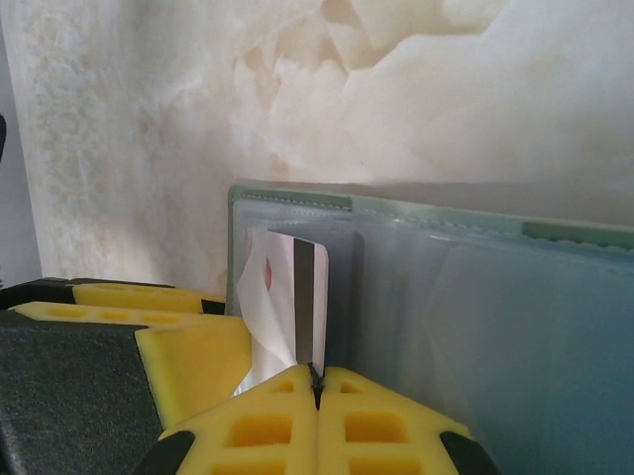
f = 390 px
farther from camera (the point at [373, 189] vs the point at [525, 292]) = the point at [373, 189]
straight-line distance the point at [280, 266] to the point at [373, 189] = 0.04 m
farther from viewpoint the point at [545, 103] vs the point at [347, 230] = the point at [347, 230]
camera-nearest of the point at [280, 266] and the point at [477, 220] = the point at [477, 220]
